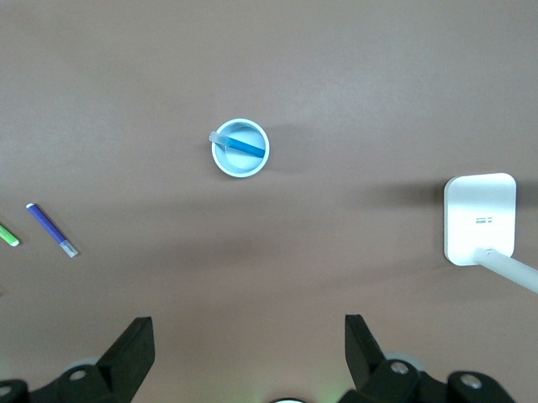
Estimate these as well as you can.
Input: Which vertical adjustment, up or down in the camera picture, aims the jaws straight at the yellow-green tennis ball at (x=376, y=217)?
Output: I can't find the yellow-green tennis ball in this picture.
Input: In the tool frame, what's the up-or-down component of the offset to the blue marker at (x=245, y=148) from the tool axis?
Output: Target offset 4.2 inches up.
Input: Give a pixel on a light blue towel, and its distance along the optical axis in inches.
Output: I can't answer that: there isn't a light blue towel in the photo.
